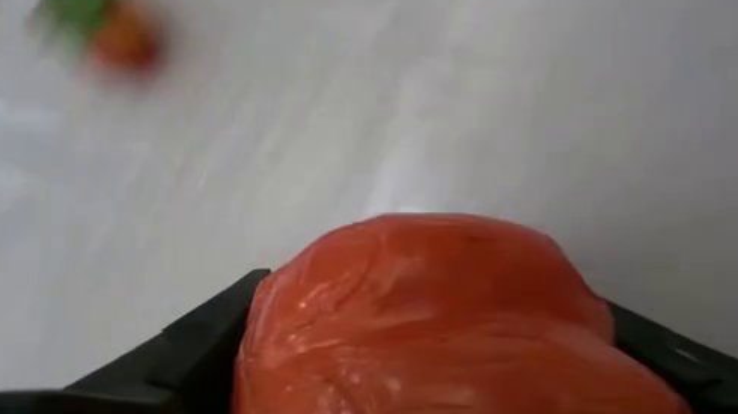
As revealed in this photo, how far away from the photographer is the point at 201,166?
0.159 metres

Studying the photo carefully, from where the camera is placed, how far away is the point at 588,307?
0.081 meters

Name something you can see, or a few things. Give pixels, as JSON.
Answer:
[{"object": "orange-red fruit", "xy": [451, 350]}]

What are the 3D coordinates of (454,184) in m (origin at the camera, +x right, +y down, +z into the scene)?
(0.024, -0.006, 0.141)

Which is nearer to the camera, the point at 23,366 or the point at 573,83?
the point at 573,83

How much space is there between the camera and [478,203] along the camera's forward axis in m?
0.139

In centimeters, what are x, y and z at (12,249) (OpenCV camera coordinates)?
(-12.9, 1.5, 17.1)

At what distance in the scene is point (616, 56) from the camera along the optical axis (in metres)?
0.136

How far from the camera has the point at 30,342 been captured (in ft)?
0.541

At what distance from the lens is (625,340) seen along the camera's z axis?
0.073 metres

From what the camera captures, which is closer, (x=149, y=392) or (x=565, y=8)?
(x=149, y=392)

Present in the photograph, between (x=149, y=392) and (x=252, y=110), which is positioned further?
(x=252, y=110)

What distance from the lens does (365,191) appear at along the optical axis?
146mm

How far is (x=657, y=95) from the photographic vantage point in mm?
132

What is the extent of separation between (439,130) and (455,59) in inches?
0.87

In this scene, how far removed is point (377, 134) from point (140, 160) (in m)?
0.082

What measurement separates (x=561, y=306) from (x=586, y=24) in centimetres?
9.5

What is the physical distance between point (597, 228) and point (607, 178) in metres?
0.014
